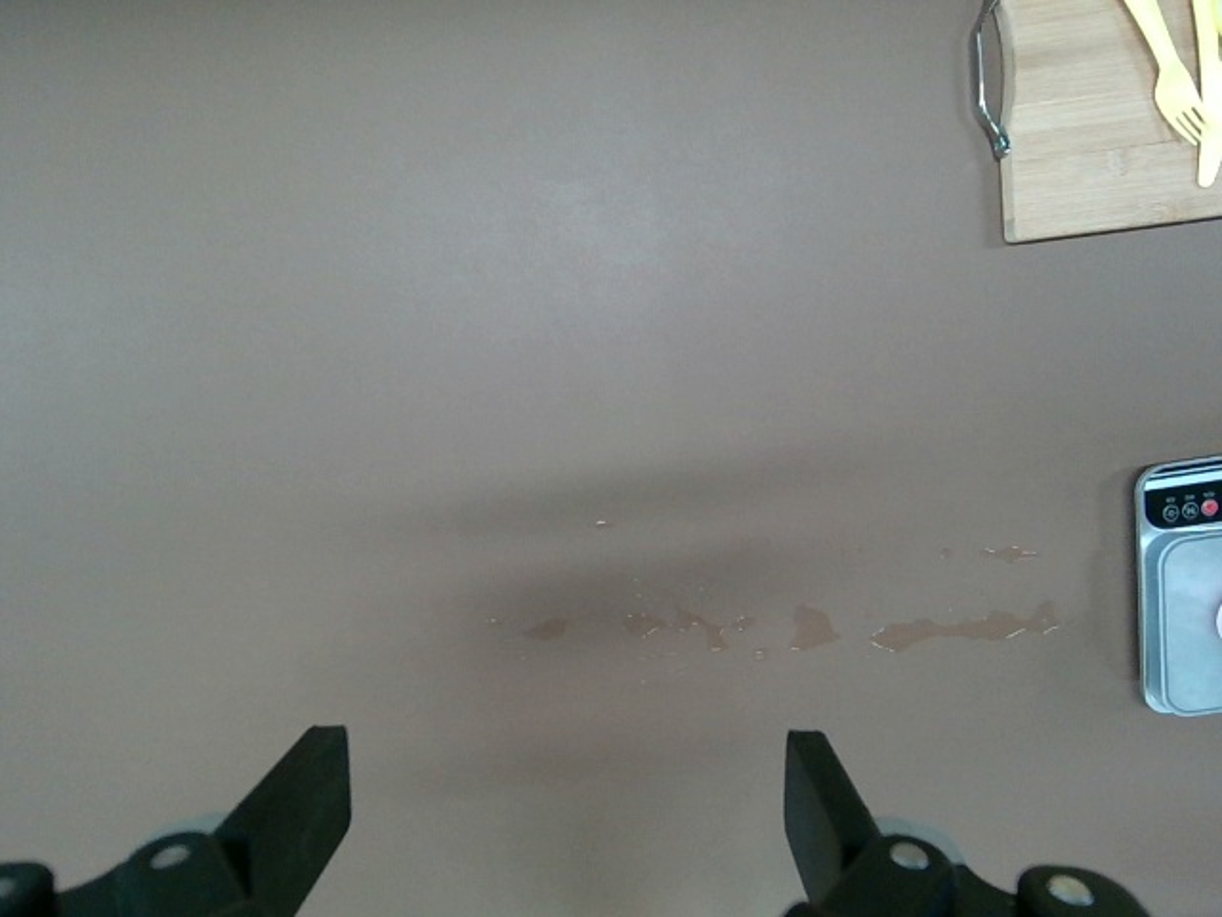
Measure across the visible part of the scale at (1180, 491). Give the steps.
Physical size ≈ 19.5 cm
Edge pixels: (1179, 463), (1179, 715)
Size in the image = 715 − 463 = 252 px
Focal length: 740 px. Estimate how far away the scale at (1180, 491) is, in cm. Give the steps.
Depth = focal length × physical size / size in the image = 740 × 19.5 / 252 = 57.3 cm
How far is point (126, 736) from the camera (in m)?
0.598
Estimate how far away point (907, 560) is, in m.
0.577
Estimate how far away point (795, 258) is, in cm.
53.7
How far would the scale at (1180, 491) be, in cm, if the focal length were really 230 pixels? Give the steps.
Depth = focal length × physical size / size in the image = 230 × 19.5 / 252 = 17.8 cm
